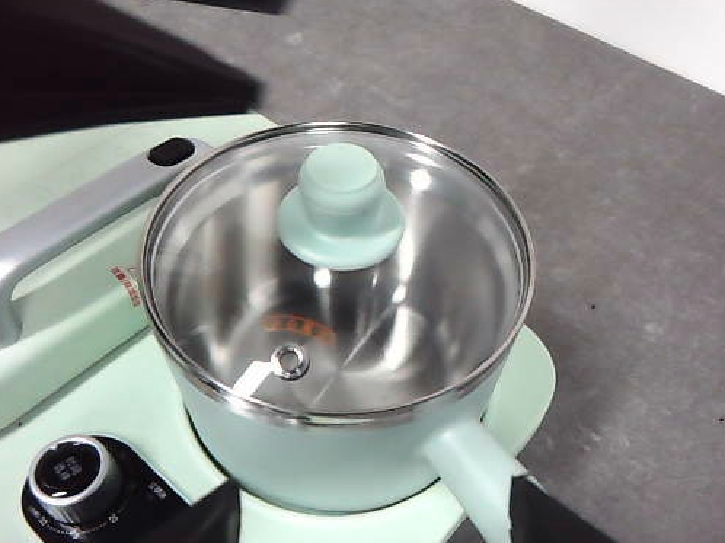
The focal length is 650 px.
Operator: What's the depth to the knob at <76, 479>? Spell it out.
Robot: twenty-eight centimetres
Operator: Could you tell me the width of the knob at <76, 479>? Spell it out.
Robot: four centimetres
